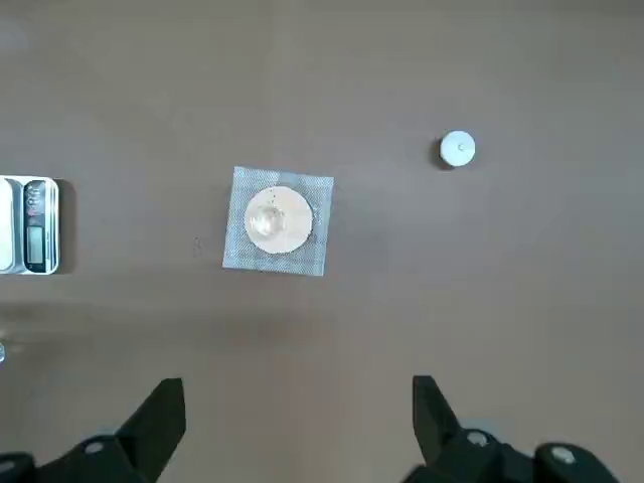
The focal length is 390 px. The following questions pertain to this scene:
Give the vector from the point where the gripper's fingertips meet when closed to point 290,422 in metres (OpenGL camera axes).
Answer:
(-0.045, -0.234, -0.469)

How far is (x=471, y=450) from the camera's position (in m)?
0.092

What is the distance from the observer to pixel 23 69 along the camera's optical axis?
0.592m

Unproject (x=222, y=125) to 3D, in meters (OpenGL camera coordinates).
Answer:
(-0.155, 0.182, -0.599)

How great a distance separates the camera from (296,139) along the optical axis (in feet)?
1.970

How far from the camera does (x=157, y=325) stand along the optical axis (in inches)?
24.20

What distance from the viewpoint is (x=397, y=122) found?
600mm

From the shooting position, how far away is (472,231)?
2.000ft

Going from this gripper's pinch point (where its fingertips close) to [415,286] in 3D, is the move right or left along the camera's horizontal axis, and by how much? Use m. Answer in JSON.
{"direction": "right", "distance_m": 0.153}

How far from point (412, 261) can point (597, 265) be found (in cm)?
29.6

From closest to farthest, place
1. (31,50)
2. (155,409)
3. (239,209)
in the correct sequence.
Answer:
(155,409), (239,209), (31,50)

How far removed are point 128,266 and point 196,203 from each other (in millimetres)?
147

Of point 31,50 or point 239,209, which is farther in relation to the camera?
point 31,50

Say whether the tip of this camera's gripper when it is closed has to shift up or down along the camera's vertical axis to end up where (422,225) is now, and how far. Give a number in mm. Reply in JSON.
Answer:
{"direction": "up", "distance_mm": 81}

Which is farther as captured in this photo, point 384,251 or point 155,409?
point 384,251

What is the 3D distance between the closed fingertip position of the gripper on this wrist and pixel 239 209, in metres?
0.357

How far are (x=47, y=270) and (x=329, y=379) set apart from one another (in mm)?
463

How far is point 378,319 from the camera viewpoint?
616 millimetres

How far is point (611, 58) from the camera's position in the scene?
0.597 m

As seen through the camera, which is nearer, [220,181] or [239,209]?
[239,209]

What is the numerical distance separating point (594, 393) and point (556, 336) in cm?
11.4

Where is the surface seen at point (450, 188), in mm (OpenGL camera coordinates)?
(198, 85, -606)

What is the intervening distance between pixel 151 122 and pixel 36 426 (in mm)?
520

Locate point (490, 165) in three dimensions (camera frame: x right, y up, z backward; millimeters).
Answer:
(260, 121, -604)

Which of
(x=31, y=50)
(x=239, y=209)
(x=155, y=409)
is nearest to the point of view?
(x=155, y=409)

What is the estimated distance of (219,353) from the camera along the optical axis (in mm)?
618

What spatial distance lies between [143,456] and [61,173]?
62.9cm
